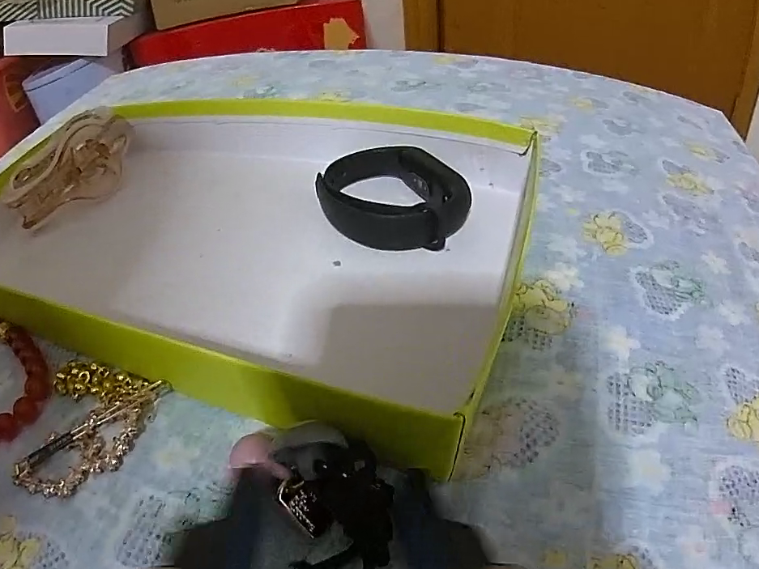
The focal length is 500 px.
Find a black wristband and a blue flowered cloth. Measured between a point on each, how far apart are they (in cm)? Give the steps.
Black wristband: at (385, 227), depth ~ 18.1 cm
Blue flowered cloth: at (674, 435), depth ~ 12.5 cm
Gap in the image plane ~ 11.2 cm
Depth gap = 18.1 - 12.5 = 5.6 cm
Total distance = sqrt(gap in the image plane**2 + depth gap**2) = sqrt(11.2**2 + 5.6**2) = 12.5 cm
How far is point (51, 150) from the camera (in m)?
0.237
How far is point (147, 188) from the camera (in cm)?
24.7
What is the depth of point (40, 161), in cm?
23.1
